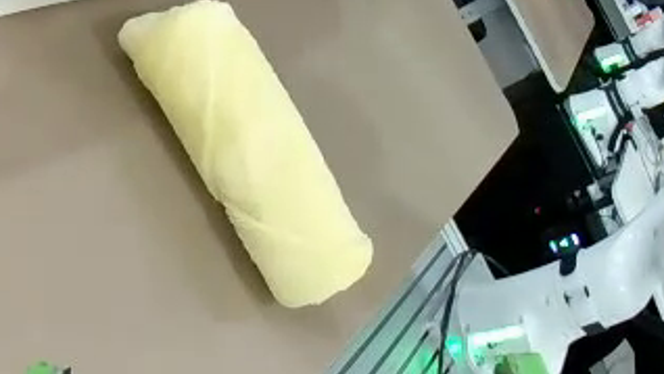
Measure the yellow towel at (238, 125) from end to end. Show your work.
True size: about 21.1 cm
Edges: (168, 11), (339, 289)
Size in the image = sqrt((339 - 168)^2 + (289 - 11)^2) = 326 px
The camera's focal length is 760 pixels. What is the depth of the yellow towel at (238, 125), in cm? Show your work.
Depth = focal length * true size / size in the image = 760 * 21.1 / 326 = 49.2 cm
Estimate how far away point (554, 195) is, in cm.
195.5
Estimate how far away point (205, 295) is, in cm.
48.0
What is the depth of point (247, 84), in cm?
49.0
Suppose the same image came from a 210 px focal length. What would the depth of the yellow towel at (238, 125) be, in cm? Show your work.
Depth = focal length * true size / size in the image = 210 * 21.1 / 326 = 13.6 cm
